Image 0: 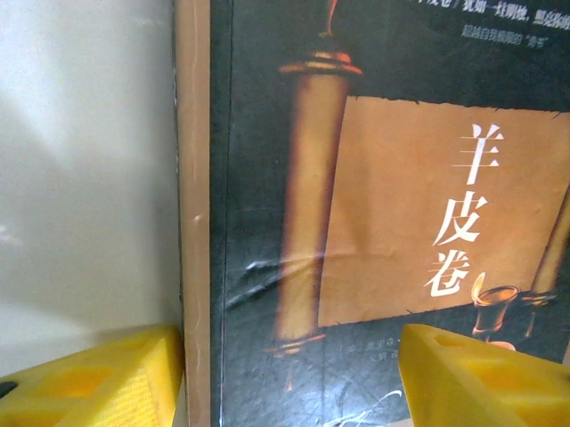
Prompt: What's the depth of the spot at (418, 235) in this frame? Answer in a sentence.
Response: I'd say 9.1 cm.

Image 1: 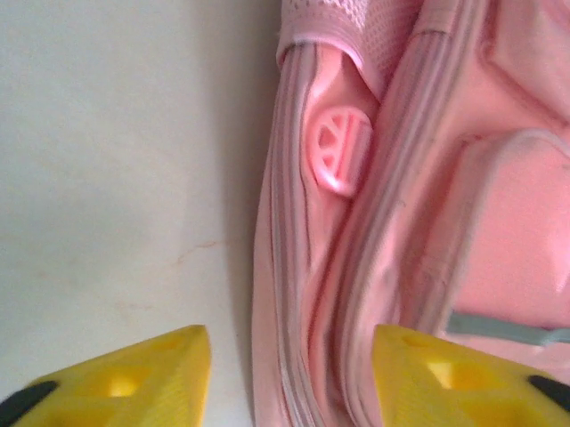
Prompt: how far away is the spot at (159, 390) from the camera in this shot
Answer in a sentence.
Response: Its depth is about 6.2 cm.

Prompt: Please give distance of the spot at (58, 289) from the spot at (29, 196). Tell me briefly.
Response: 2.9 cm or so.

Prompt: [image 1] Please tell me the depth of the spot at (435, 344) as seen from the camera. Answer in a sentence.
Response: The camera is 7.7 cm from the spot at (435, 344).

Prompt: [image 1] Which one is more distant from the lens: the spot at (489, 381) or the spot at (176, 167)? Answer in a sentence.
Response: My answer is the spot at (176, 167).

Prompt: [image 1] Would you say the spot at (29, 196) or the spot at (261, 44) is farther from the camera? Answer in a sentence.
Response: The spot at (261, 44) is further.

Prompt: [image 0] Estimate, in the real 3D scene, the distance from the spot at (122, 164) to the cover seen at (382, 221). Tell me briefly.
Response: Approximately 6.0 cm.

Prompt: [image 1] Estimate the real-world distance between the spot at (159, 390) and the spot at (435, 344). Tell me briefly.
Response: Approximately 5.8 cm.

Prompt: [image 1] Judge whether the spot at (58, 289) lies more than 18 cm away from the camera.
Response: no

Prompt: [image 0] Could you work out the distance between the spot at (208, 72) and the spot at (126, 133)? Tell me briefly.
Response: About 2.3 cm apart.

